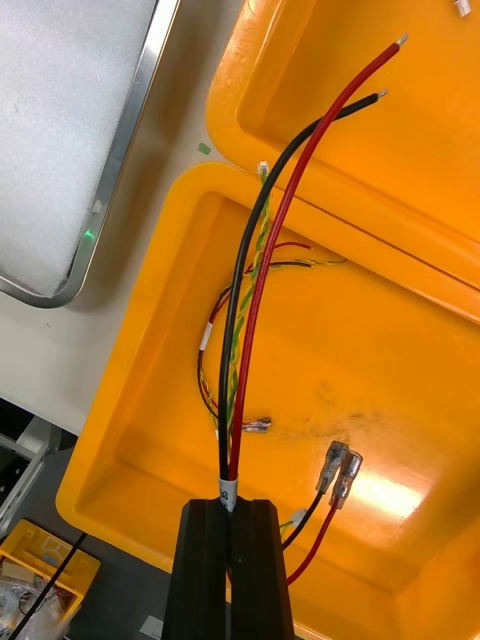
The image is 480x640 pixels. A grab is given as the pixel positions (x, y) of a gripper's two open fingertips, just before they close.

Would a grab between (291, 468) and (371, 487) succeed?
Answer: Yes

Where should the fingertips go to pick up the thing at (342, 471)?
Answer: [[298, 491], [345, 504]]

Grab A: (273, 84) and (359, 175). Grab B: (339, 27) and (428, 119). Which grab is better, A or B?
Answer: A

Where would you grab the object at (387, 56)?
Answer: [[293, 42], [390, 160]]

